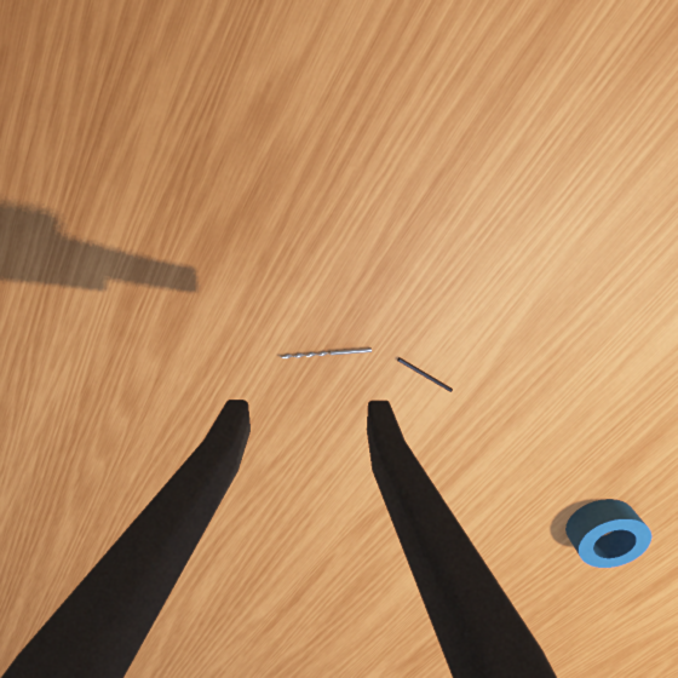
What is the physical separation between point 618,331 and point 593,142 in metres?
0.116

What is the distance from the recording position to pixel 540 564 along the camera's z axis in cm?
34.0

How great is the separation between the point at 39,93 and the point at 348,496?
12.23 inches

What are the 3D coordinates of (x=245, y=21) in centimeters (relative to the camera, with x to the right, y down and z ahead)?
(-4.4, -14.8, 18.2)

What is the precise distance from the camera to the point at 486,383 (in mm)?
264

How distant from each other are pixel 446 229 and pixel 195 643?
445 mm

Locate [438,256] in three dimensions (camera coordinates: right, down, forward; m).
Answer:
(0.058, -0.048, 0.228)

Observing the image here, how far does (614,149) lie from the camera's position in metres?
0.205

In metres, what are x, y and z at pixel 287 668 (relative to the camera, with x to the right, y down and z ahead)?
(-0.053, 0.341, 0.405)

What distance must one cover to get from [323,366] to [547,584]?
29.6 cm

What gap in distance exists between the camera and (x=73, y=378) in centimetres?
26.1

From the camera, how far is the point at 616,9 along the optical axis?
0.181m

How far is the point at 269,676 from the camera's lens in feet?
1.346

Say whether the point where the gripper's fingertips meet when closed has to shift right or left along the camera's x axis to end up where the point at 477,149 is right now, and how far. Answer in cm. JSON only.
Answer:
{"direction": "right", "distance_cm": 8.3}

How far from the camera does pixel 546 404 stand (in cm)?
27.1

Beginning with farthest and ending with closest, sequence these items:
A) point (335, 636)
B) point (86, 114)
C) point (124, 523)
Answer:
point (335, 636)
point (124, 523)
point (86, 114)

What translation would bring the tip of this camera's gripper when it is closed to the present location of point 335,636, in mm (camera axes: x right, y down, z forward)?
(8, 262, 246)

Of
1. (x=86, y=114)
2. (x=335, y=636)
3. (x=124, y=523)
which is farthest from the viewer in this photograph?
(x=335, y=636)

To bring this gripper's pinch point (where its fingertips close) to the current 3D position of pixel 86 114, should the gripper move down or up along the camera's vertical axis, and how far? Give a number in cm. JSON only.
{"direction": "up", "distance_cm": 14.0}

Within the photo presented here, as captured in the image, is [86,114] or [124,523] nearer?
[86,114]

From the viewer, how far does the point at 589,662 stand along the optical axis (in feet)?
1.321

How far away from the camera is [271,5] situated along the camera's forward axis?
0.590 feet

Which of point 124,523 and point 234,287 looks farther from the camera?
point 124,523

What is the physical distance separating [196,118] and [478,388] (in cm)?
23.1

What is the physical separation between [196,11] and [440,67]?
4.59 inches

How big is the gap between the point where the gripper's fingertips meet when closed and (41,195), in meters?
0.200

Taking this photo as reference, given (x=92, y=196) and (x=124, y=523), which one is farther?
(x=124, y=523)
